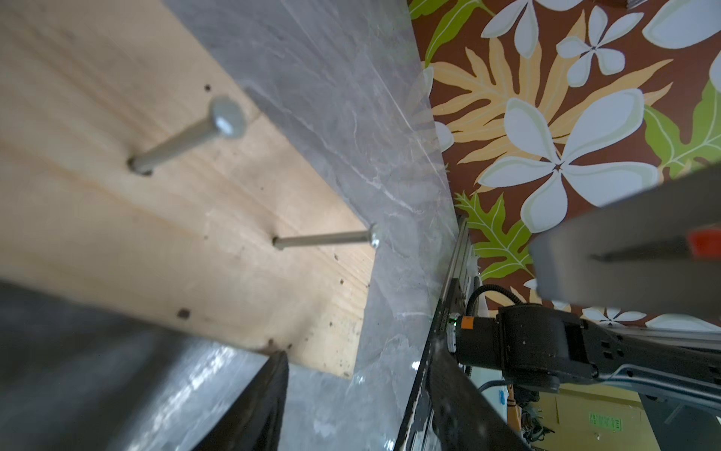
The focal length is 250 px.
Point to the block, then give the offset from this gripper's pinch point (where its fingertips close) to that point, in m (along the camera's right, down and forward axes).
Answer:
(116,219), offset (-0.075, -0.051, -0.017)

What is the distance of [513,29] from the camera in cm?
43.7

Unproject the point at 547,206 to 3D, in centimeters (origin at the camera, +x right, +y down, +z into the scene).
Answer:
(38.6, -3.2, 51.7)

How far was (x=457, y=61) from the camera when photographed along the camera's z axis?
0.493m

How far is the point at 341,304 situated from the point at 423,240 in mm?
231

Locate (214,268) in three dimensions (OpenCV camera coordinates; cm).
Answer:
(-5.7, 1.7, 10.1)

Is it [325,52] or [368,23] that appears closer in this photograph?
[325,52]

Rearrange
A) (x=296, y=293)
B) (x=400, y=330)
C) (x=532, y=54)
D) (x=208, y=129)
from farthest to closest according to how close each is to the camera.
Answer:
(x=532, y=54)
(x=400, y=330)
(x=296, y=293)
(x=208, y=129)

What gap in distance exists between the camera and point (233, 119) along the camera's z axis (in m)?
0.066

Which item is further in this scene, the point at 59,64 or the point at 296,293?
the point at 296,293

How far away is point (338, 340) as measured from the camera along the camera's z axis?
0.493 feet

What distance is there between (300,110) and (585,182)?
54.9 centimetres

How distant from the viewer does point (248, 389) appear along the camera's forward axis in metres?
0.074

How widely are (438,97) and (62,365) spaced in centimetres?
60.1

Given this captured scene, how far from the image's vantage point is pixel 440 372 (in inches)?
3.38

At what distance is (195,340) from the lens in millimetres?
109

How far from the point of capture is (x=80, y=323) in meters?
0.082
